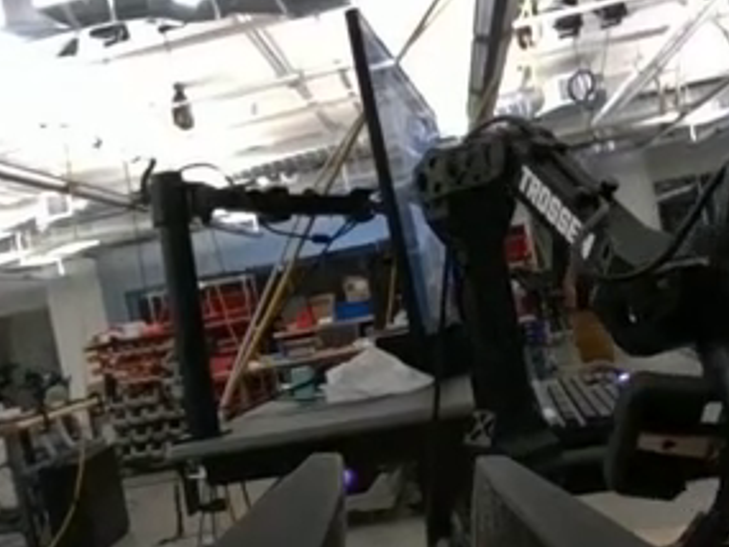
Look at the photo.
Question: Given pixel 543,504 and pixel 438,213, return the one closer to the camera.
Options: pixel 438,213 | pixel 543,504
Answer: pixel 543,504

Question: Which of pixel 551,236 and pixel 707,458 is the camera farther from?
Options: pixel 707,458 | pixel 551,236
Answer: pixel 551,236

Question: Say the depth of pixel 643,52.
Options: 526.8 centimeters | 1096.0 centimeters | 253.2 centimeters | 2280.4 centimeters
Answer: 526.8 centimeters

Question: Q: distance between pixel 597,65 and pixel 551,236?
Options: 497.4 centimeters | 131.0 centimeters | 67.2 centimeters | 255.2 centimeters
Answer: 497.4 centimeters

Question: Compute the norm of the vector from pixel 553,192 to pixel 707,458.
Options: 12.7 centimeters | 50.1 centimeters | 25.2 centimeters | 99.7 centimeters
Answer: 25.2 centimeters

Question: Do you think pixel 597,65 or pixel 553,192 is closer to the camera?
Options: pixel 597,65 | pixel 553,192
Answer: pixel 553,192

